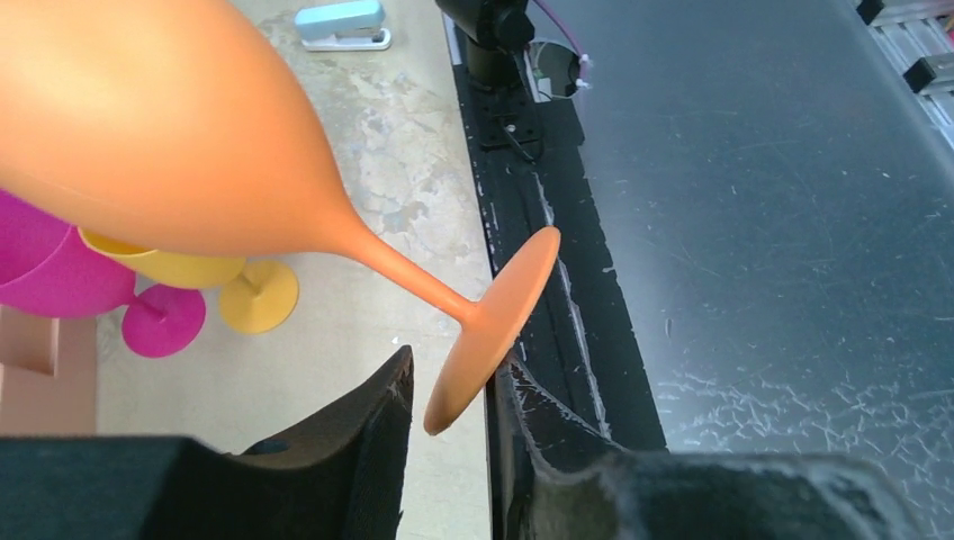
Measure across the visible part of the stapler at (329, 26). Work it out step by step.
Physical size ≈ 9.7 cm
Edges: (296, 27), (380, 25)
Apparent size = √((380 − 296)² + (27 − 25)²) = 84 px
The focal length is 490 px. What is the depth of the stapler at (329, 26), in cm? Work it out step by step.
Distance from the camera = focal length × physical size ÷ apparent size = 490 × 9.7 ÷ 84 = 56.6 cm
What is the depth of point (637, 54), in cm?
56.9
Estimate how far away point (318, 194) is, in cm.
13.6
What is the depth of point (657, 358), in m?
0.422
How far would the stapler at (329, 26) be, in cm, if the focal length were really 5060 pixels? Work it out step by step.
Distance from the camera = focal length × physical size ÷ apparent size = 5060 × 9.7 ÷ 84 = 584.3 cm
